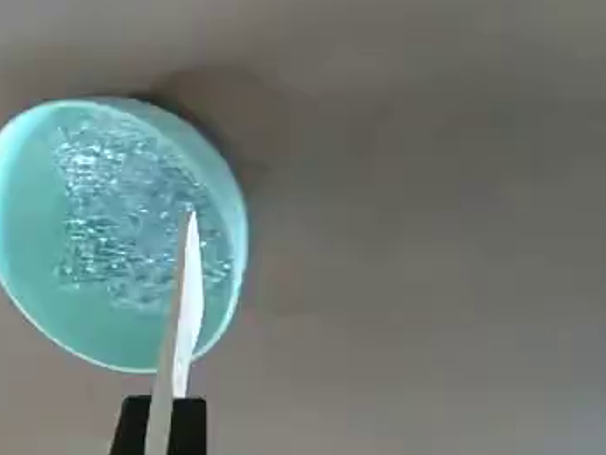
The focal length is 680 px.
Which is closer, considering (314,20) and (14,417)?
(314,20)

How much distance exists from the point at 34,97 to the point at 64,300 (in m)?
0.165

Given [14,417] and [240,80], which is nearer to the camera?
[240,80]

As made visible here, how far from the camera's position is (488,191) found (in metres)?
0.457

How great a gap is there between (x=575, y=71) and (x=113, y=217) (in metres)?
0.320

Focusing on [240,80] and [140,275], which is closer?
[240,80]

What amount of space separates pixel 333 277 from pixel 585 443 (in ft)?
0.684

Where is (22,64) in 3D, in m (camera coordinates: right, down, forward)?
(-0.223, -0.130, 0.512)

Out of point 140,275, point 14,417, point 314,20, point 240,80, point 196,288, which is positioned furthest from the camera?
point 14,417

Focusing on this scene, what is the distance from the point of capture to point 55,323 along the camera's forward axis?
1.602 ft

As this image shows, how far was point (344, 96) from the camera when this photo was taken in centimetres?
45.6

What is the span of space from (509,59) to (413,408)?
274mm

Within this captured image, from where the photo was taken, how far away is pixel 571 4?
15.68 inches

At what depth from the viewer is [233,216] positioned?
1.338 feet

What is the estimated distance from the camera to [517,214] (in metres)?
0.459

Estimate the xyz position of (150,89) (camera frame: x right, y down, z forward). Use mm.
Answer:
(-113, -102, 491)

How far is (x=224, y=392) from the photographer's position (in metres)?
0.597

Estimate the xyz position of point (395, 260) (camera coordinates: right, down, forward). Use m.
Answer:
(0.064, 0.022, 0.497)

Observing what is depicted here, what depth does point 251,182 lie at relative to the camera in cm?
50.2

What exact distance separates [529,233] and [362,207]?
0.354ft

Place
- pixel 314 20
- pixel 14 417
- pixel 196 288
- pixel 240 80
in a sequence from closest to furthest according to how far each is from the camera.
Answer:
pixel 196 288
pixel 314 20
pixel 240 80
pixel 14 417

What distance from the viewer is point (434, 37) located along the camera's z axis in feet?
1.393

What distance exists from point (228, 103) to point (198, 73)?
30 mm
